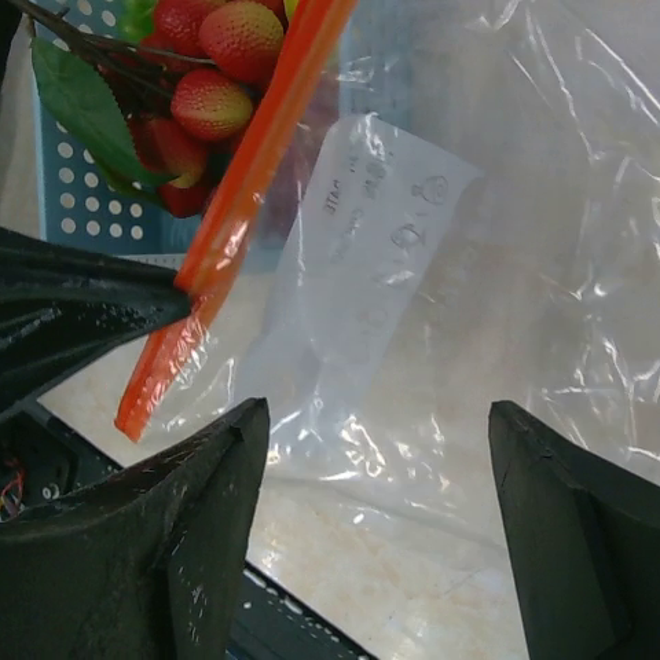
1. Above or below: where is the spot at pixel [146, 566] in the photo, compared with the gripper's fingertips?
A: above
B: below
B
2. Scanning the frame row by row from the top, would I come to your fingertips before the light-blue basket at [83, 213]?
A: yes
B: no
B
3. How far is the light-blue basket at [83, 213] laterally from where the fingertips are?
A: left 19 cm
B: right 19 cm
A
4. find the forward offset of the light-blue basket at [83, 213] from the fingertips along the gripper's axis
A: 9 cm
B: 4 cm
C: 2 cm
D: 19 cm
D
